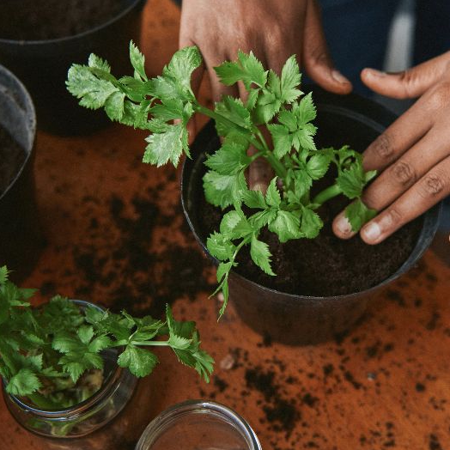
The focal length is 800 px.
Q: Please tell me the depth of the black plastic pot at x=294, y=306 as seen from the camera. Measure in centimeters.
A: 48.0
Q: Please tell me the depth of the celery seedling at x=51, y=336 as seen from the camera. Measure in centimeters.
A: 46.6
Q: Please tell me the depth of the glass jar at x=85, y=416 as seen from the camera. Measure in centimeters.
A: 47.0
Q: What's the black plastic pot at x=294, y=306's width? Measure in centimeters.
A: 16.5
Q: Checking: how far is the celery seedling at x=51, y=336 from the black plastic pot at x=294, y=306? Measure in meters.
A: 0.143
